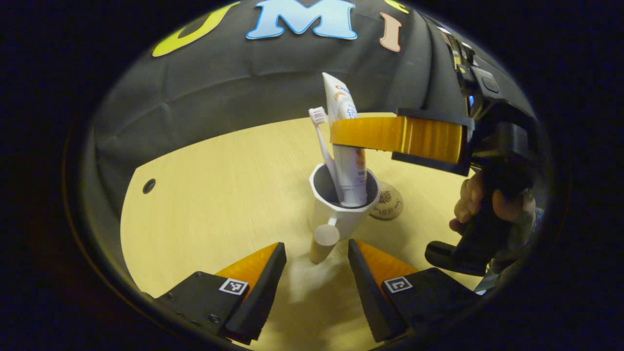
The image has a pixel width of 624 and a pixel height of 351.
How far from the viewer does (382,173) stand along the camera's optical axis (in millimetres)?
332

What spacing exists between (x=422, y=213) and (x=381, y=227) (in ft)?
0.374

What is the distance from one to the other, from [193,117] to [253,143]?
268mm

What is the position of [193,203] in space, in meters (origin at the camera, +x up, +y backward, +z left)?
(-0.052, -0.230, 0.223)

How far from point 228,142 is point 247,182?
0.190m

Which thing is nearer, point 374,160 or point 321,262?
point 321,262

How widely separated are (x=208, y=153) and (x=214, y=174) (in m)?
0.104

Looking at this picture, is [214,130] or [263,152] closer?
[263,152]

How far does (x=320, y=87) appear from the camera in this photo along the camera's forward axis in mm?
476

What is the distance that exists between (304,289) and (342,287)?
0.051 meters

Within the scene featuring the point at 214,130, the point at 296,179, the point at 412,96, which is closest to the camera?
the point at 296,179

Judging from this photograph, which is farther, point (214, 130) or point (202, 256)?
point (214, 130)

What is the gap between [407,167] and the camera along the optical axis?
1.176 feet

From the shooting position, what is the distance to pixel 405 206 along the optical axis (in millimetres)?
268

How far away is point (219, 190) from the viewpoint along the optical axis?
259 millimetres

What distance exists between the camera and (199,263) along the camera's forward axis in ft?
0.505

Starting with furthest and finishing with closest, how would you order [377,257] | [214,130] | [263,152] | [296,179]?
[214,130] > [263,152] > [296,179] > [377,257]

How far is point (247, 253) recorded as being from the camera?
0.185 meters

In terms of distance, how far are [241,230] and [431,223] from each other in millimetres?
357

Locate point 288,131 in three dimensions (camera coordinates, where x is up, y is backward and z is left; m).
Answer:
(0.159, -0.436, 0.068)

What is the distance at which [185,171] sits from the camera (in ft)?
0.932

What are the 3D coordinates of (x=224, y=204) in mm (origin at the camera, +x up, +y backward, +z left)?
(-52, -239, 153)

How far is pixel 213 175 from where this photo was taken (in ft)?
0.938
